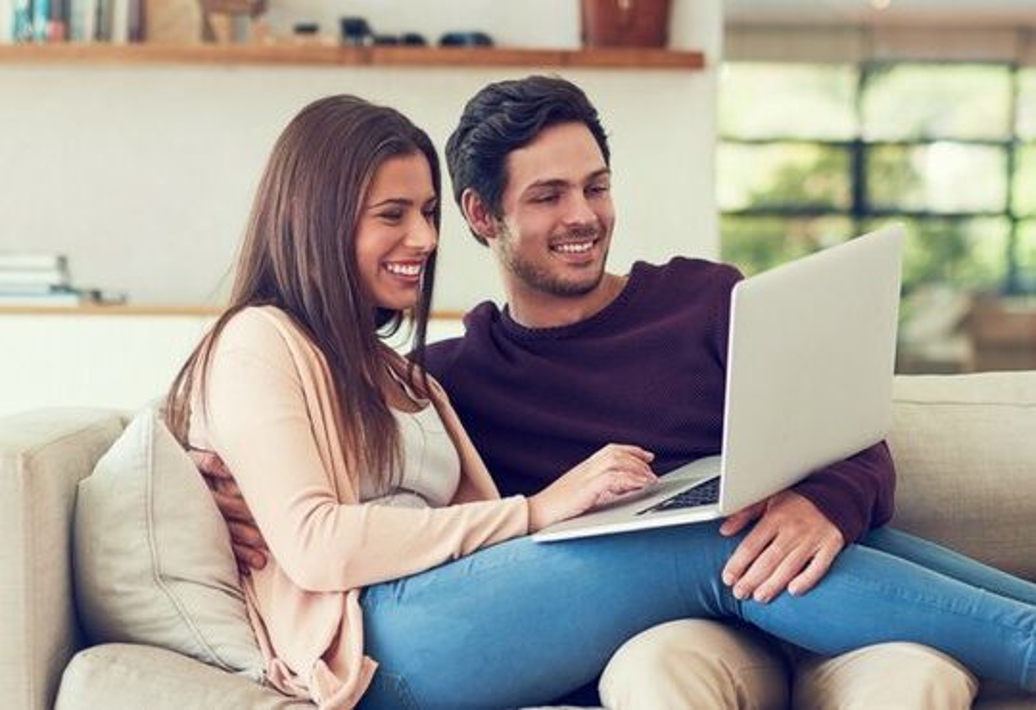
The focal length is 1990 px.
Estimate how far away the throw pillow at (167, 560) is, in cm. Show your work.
Edges: (155, 407), (230, 672)
Real span ≈ 31.7 cm
Span in the image = √((230 − 155)² + (672 − 407)²) = 275 px
Depth = focal length × real span / span in the image = 1990 × 31.7 / 275 = 229.4 cm
